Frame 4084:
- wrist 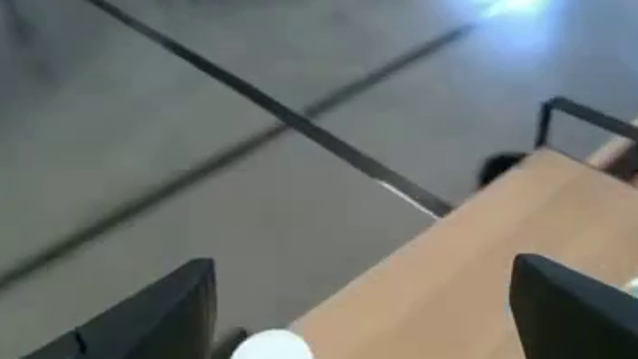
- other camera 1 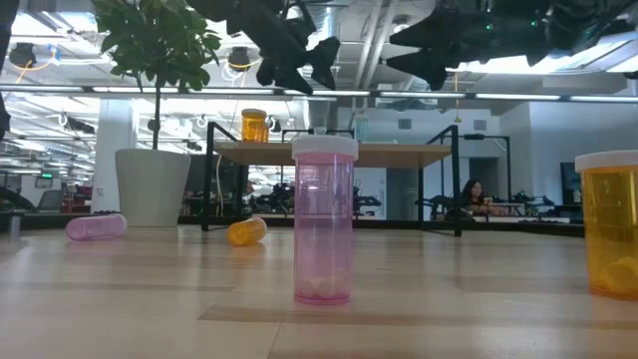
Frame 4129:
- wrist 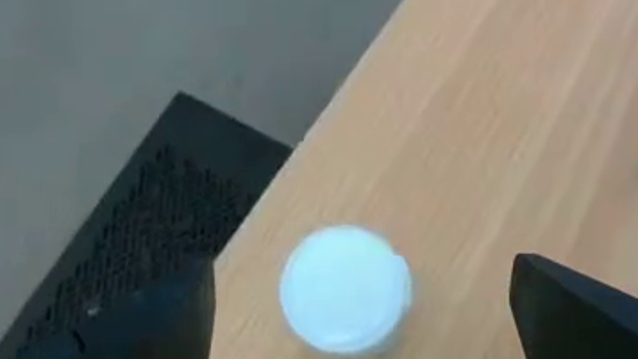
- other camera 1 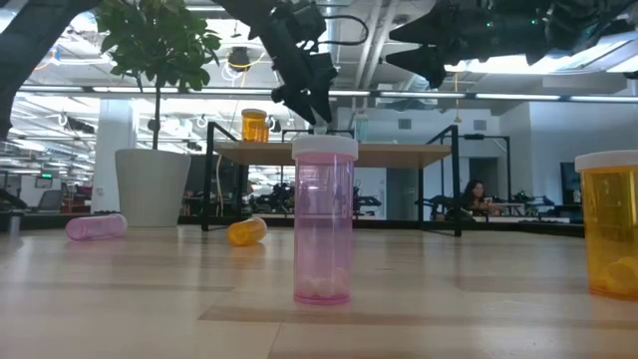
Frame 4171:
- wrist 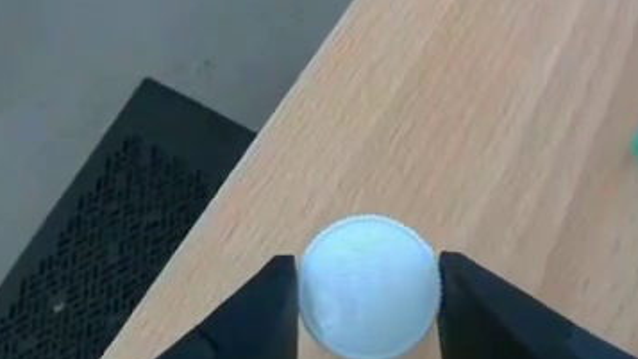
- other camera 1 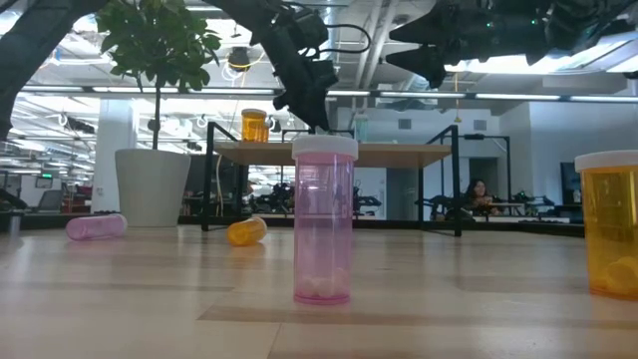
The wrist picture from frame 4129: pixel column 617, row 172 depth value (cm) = 18
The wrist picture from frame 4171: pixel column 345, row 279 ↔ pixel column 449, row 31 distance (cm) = 11
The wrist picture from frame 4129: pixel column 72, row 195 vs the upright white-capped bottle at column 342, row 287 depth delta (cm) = 117
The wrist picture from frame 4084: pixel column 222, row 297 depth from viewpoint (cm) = 152
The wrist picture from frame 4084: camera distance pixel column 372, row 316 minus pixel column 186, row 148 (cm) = -181
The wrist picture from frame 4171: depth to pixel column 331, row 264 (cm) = 10
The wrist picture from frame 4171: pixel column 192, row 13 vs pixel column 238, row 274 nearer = pixel column 238, row 274
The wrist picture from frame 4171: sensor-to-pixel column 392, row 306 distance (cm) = 10
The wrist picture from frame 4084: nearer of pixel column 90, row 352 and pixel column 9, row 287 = pixel column 90, row 352
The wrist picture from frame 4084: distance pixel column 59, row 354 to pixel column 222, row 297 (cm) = 150
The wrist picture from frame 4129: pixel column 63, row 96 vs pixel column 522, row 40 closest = pixel column 522, row 40
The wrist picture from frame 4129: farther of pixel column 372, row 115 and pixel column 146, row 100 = pixel column 146, row 100
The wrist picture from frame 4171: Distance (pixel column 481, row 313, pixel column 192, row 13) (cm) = 137
